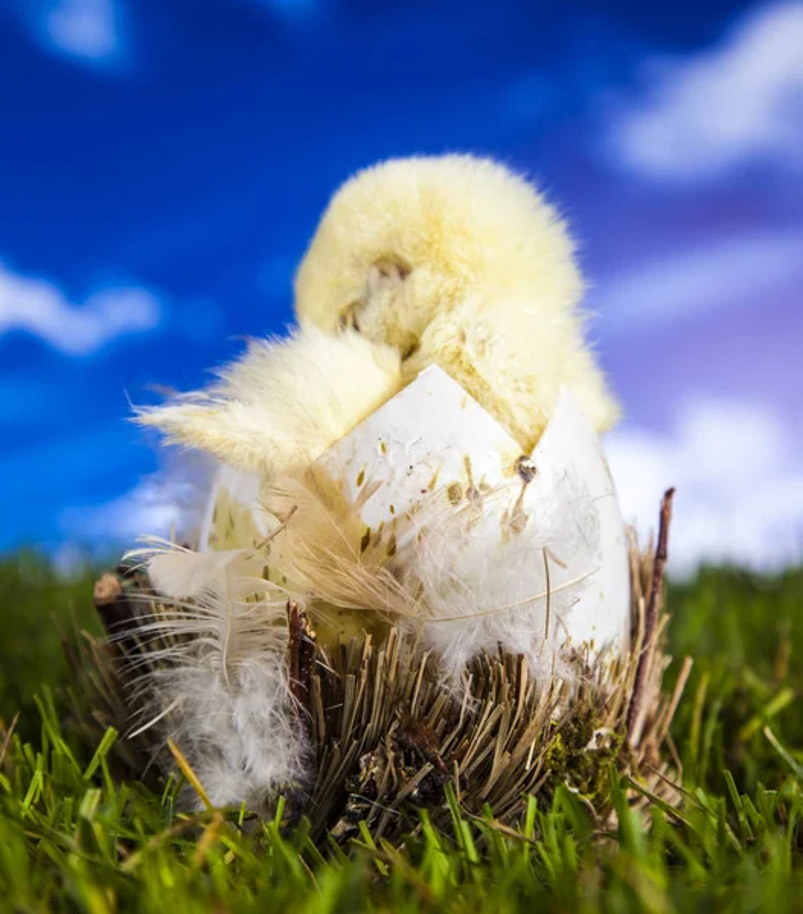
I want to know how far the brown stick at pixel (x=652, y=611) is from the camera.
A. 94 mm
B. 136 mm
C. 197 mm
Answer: C. 197 mm
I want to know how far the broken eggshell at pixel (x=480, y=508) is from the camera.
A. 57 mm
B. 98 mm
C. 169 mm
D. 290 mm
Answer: C. 169 mm
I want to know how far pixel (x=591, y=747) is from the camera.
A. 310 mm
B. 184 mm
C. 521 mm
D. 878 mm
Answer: B. 184 mm
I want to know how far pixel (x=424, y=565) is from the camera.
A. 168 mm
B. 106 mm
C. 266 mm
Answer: A. 168 mm
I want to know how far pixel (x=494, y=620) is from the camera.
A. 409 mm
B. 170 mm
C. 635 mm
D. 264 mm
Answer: B. 170 mm
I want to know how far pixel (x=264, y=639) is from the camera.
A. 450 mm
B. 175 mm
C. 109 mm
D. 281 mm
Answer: B. 175 mm
